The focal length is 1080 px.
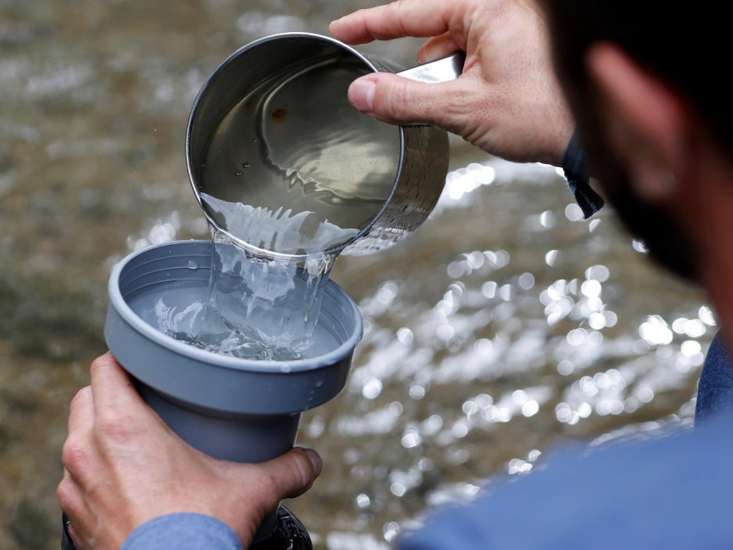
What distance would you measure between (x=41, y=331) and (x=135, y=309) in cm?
174

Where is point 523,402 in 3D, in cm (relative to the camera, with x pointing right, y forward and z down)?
(40, 271, 32)

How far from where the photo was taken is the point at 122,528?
3.53 feet

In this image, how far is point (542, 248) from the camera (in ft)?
10.7

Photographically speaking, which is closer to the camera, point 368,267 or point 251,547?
point 251,547

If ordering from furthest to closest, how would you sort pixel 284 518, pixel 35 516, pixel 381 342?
pixel 381 342 > pixel 35 516 > pixel 284 518

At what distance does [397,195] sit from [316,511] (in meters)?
1.28

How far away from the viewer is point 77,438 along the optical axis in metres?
1.20

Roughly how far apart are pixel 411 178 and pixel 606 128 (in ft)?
2.06

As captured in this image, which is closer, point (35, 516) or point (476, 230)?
point (35, 516)

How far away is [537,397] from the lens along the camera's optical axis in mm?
2725

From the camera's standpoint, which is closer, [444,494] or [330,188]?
[330,188]

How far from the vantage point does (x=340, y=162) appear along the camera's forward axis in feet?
4.79

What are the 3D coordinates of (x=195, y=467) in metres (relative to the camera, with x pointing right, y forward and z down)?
(-0.18, 1.14, 0.20)

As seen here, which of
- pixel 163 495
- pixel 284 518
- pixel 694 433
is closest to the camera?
pixel 694 433

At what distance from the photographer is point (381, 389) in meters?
2.77

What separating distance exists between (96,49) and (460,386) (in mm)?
2401

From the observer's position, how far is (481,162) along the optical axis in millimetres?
3710

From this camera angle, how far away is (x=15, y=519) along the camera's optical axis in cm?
243

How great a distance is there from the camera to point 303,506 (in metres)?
2.47

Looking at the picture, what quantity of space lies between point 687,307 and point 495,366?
600 millimetres

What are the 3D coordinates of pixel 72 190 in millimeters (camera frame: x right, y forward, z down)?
(-944, 3545, -270)

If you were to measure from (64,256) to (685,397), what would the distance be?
183cm
